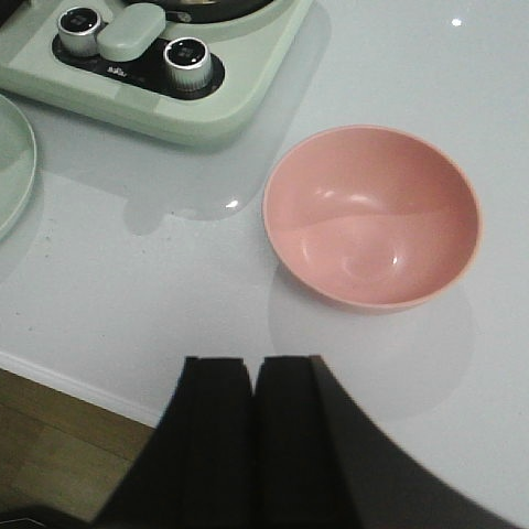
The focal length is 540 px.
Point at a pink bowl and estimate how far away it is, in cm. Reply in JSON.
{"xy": [373, 223], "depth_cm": 38.7}
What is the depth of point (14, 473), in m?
1.110
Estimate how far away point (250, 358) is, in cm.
35.6
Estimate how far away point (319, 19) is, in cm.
51.3
